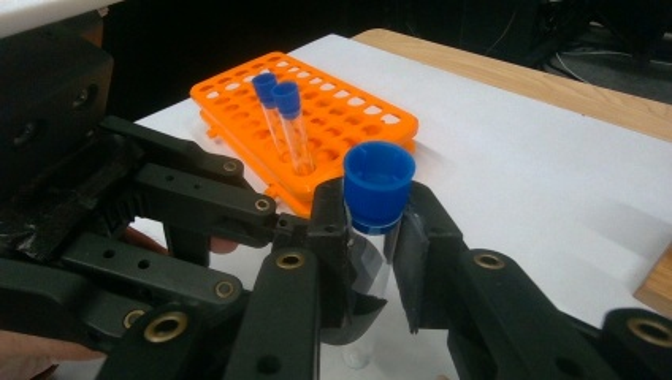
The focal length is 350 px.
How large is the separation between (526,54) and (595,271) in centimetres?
152.2

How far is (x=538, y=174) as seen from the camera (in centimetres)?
28.5

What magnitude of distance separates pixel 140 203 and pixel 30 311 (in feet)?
0.151

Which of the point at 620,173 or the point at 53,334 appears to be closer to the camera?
the point at 53,334

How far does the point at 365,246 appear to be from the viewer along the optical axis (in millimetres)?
87

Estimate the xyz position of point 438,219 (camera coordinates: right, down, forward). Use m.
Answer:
(0.024, 0.007, 0.079)

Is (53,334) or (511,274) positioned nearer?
(511,274)

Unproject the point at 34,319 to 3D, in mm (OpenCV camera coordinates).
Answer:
(-81, 35, 92)

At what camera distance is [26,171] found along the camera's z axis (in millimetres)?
101

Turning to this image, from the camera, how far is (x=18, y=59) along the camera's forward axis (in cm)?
9.3

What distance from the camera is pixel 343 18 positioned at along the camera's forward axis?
138.1 centimetres

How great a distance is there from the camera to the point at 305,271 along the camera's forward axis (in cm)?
6.6

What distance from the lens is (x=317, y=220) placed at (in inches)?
3.06

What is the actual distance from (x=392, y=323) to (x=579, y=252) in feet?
0.444

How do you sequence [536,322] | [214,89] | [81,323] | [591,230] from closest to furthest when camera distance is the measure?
[536,322], [81,323], [591,230], [214,89]

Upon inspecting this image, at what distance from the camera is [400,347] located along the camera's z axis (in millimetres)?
203

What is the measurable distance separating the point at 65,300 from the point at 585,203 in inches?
12.11
